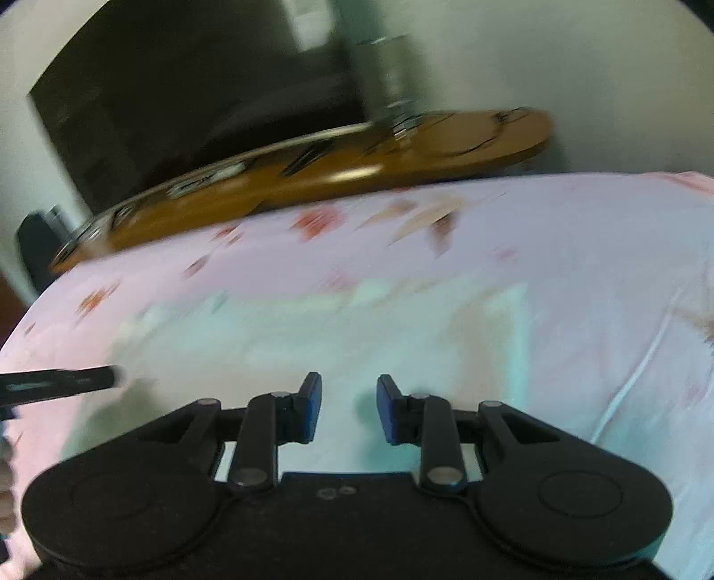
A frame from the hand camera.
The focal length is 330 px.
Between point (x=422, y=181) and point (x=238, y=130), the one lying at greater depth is point (x=238, y=130).
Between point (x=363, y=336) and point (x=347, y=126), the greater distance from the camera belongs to point (x=347, y=126).
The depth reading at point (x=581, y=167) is 0.86 metres.
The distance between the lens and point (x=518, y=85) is 0.74 metres.
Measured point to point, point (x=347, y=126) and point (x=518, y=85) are 0.56 metres apart.
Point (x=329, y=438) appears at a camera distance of 0.19 metres.
